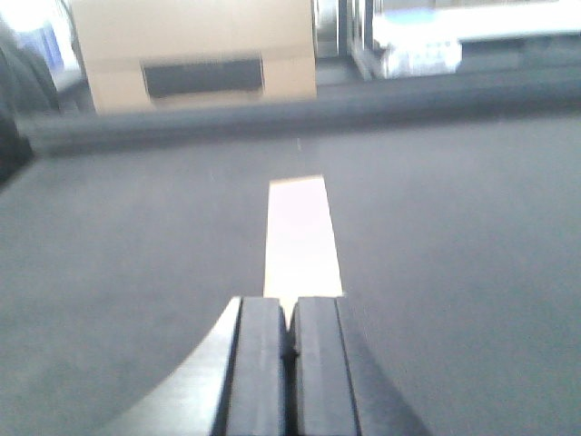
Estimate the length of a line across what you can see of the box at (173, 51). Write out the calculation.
True size ≈ 45.5 cm
Edge pixels: (83, 56), (313, 45)
Size in pixels = √((313 - 83)² + (56 - 45)²) = 230 px
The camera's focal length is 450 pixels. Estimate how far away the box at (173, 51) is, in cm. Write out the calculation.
Distance from the camera = focal length × true size / size in pixels = 450 × 45.5 / 230 = 89.0 cm
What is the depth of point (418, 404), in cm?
37.7
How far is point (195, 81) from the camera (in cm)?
91.7
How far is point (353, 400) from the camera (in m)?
0.08
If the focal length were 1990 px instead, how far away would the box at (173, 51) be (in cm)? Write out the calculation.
Distance from the camera = focal length × true size / size in pixels = 1990 × 45.5 / 230 = 393.7 cm
